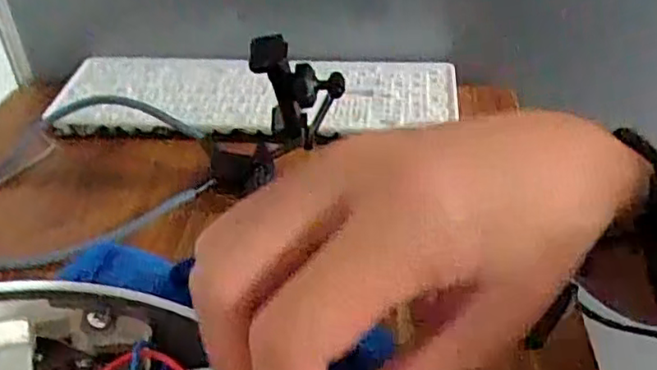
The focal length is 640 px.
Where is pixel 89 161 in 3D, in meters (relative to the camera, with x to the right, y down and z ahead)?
(-0.255, -0.025, 0.687)

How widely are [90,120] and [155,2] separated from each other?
0.324 m

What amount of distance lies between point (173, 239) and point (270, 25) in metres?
0.362

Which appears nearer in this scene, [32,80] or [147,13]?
[32,80]

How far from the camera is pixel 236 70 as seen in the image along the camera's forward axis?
77.3cm

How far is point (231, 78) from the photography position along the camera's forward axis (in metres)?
0.758

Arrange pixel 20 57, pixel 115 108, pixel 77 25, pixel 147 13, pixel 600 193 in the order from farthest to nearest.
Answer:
1. pixel 77 25
2. pixel 147 13
3. pixel 20 57
4. pixel 115 108
5. pixel 600 193

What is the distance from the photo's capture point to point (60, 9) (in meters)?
1.069

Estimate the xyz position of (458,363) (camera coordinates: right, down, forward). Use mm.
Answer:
(36, 50, 179)

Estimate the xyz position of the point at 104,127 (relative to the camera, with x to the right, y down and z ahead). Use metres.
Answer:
(-0.245, -0.063, 0.704)

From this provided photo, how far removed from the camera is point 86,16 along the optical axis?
106.0cm

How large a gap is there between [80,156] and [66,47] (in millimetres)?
533

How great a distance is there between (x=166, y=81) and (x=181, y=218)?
228 millimetres

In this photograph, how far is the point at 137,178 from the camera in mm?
668

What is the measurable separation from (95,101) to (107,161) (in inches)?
2.53

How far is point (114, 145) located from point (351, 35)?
0.307 m

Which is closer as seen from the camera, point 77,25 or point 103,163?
point 103,163

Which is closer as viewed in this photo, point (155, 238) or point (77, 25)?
point (155, 238)

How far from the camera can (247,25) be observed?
0.863 meters

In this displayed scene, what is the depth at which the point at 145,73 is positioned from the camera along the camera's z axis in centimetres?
76.9

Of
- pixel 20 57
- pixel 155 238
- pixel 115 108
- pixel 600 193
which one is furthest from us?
pixel 20 57

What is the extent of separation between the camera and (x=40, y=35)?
3.720 feet

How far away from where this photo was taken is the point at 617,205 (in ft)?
0.683
